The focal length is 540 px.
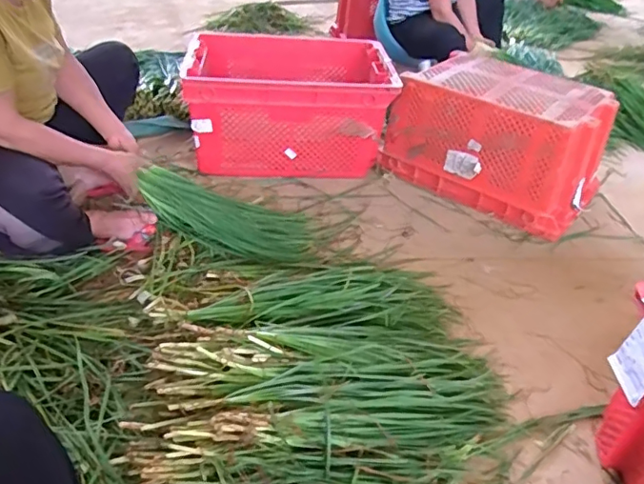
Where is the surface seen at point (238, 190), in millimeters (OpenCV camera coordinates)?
(-254, -158, 1652)

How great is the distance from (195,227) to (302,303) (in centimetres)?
40.3

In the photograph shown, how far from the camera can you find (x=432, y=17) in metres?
2.213

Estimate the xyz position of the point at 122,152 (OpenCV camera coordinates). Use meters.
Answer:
(-0.491, -0.219, 1.337)

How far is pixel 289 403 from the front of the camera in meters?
0.907

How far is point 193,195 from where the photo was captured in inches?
56.46

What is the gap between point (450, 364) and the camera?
105.8 centimetres

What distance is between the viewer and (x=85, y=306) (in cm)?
118.6

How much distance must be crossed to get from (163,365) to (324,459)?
1.092ft

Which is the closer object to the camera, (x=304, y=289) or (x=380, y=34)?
(x=304, y=289)

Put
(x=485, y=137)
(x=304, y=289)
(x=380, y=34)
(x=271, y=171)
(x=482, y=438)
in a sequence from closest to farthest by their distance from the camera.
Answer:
(x=482, y=438)
(x=304, y=289)
(x=485, y=137)
(x=271, y=171)
(x=380, y=34)

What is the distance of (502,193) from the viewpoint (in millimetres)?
1576

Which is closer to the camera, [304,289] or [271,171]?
[304,289]

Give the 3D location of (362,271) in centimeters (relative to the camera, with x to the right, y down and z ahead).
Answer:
(9.3, 6.7, 124.5)

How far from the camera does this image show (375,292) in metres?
1.192

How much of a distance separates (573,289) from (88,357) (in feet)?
3.777

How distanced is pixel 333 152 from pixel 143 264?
68.3cm

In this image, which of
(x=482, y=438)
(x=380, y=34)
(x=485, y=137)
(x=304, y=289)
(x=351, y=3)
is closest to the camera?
(x=482, y=438)

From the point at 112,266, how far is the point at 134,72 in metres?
0.605

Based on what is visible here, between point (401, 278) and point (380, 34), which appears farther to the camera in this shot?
point (380, 34)

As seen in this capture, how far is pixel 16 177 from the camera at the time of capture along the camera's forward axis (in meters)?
1.032

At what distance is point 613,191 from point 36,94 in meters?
1.722

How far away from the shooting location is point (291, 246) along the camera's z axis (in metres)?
1.406
